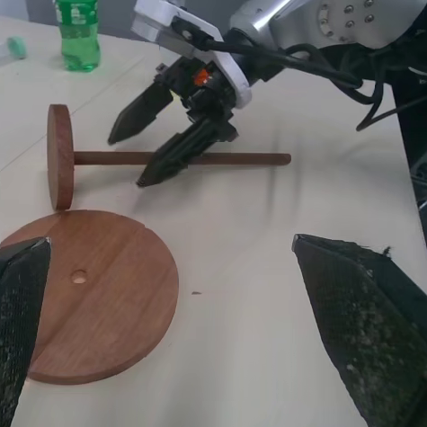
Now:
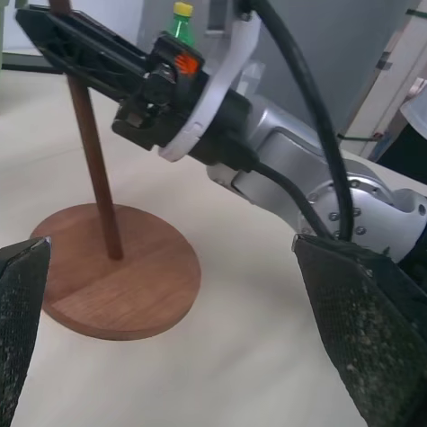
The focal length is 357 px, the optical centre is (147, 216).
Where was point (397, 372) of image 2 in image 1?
on the gripper
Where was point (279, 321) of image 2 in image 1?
[293, 286]
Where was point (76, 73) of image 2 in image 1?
moved
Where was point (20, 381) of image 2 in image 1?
on the gripper
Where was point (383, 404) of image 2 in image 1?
on the gripper
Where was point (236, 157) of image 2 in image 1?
moved
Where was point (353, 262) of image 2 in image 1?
on the gripper
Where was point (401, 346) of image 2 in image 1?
on the gripper
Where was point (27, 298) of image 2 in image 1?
on the gripper
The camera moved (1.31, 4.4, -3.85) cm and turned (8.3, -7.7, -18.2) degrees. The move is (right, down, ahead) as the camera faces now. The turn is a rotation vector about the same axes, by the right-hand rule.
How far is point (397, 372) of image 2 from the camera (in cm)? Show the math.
In image 1: it moves with the camera, so can't triangulate
Estimated depth ≈ 6.2 cm
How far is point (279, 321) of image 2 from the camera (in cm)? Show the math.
In image 1: (293, 286)
Lens distortion: small
Corrected for the turn = (293, 286) rotated by (-8.3, 7.7, 18.2) degrees = (319, 404)
Shift in y = 404 - 321 = 83 px
Pixels from centre = 404 - 216 = 188 px
Depth = (focal length · move down - pixels from centre · move ahead) / shift = (357 · 4.4 - 188 · (-3.85)) / 83 = (1570.8 - (-723.8)) / 83 = 2294.6 / 83 = 27.6 cm
